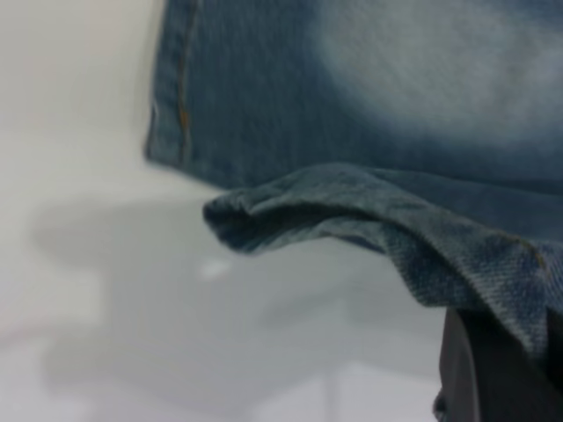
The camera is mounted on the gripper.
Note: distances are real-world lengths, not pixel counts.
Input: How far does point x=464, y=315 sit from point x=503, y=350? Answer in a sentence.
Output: The segment joining point x=503, y=350 and point x=464, y=315 has a length of 1.5 centimetres.
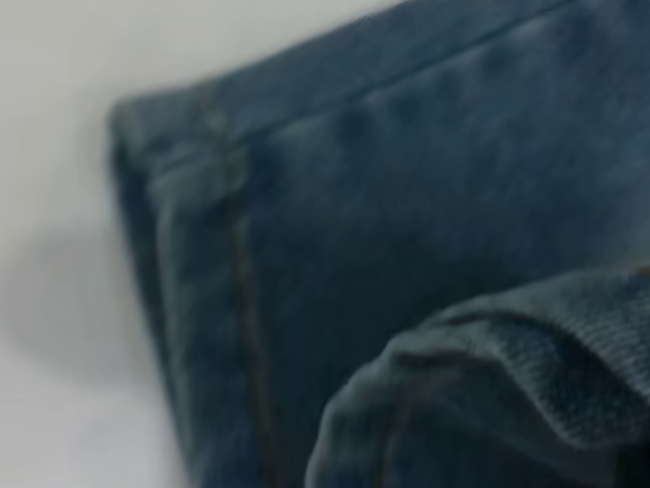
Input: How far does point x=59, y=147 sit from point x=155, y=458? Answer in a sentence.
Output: The segment joining point x=155, y=458 and point x=59, y=147 has a length of 7.9 centimetres.
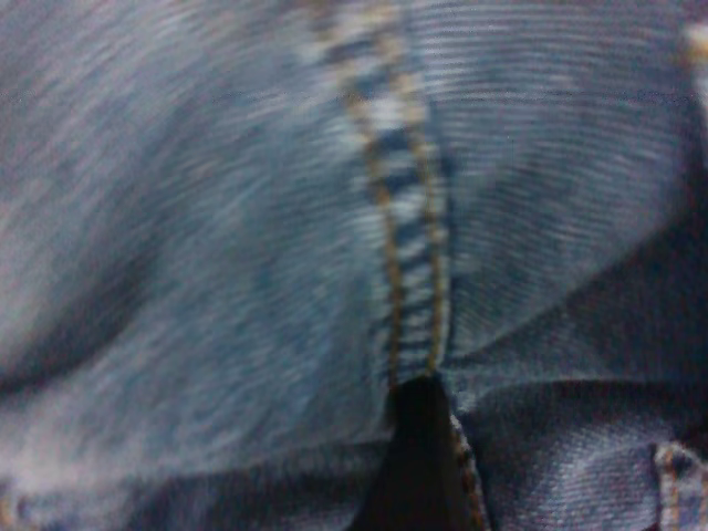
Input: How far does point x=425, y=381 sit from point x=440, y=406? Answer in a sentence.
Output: The segment joining point x=440, y=406 and point x=425, y=381 has a length of 1.0 centimetres.
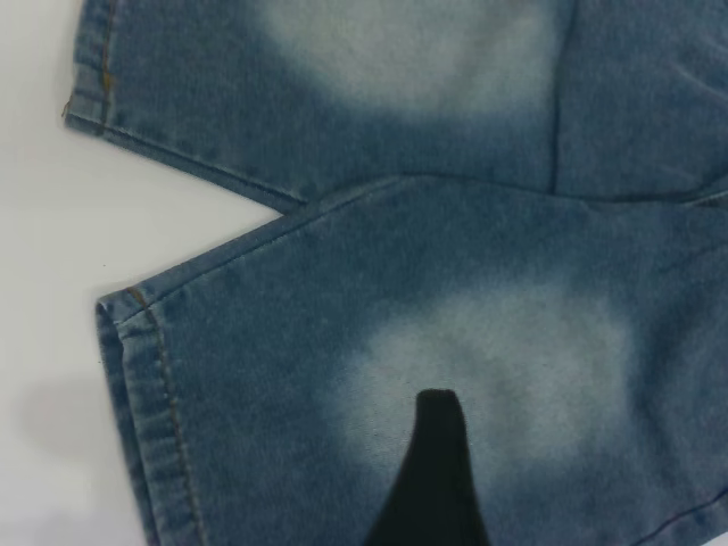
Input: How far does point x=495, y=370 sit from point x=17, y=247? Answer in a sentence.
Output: The segment joining point x=17, y=247 and point x=495, y=370 has a length of 17.9 centimetres.
